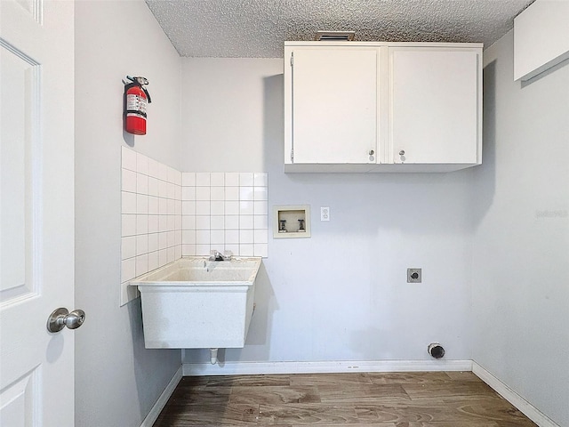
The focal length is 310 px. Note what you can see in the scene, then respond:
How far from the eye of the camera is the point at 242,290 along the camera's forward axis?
1.52 meters

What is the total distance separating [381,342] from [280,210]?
1.25 m

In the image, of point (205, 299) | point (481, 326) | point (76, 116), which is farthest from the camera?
point (481, 326)

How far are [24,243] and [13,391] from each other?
0.33 m

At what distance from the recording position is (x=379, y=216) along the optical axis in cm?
232

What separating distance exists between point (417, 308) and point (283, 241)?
3.70ft

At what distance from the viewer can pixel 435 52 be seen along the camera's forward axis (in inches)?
73.6

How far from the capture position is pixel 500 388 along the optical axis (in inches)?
79.1

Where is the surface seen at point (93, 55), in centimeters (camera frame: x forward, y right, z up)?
(122, -75, 62)

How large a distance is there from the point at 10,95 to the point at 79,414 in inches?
43.2

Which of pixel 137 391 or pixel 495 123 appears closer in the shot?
pixel 137 391

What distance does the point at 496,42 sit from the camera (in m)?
2.05

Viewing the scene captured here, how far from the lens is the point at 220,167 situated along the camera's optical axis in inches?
90.4

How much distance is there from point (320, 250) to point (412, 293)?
0.76 meters

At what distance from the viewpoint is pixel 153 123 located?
180 centimetres

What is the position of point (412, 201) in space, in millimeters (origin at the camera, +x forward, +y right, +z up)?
(2324, 958, 90)

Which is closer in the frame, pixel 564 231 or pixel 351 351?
pixel 564 231

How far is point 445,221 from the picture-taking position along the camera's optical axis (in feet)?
7.63

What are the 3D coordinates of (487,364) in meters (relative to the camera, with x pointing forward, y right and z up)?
(2.16, 1.42, -1.05)

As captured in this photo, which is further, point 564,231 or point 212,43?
point 212,43

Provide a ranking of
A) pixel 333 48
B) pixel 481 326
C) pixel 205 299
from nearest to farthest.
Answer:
1. pixel 205 299
2. pixel 333 48
3. pixel 481 326

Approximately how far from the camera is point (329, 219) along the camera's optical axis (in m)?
2.31

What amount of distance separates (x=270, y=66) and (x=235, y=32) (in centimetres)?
40
